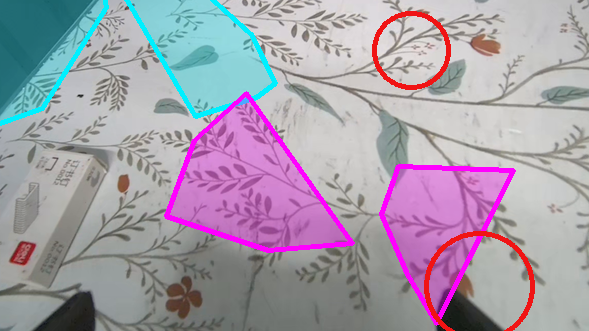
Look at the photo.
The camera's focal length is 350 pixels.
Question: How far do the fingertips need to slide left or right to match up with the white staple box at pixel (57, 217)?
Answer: About 0.090 meters left, I think.

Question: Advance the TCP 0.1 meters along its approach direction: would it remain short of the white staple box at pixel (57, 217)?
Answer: no

